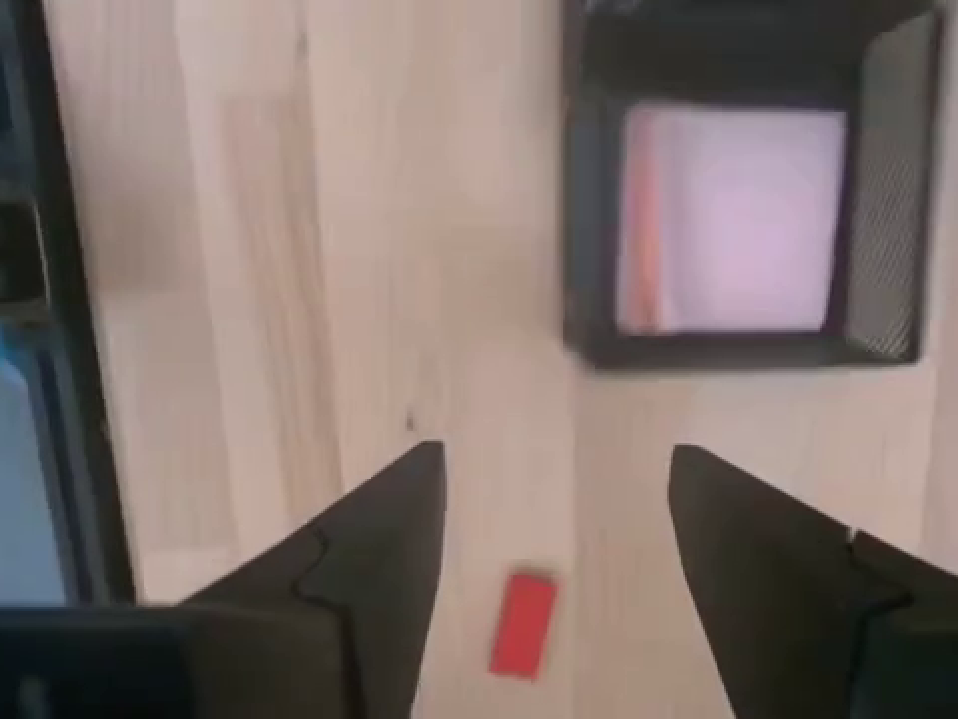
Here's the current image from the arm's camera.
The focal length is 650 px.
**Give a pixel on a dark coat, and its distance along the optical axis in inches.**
not in the image

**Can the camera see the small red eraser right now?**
yes

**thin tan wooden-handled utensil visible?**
no

